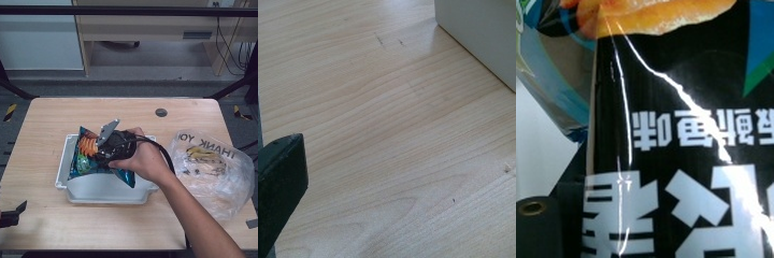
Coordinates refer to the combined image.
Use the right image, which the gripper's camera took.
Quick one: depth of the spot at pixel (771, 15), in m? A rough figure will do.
0.07 m
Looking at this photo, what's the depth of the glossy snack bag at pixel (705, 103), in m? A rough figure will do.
0.06 m
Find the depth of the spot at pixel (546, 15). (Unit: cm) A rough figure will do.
7 cm
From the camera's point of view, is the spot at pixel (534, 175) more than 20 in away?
no
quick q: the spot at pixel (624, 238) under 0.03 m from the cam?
no
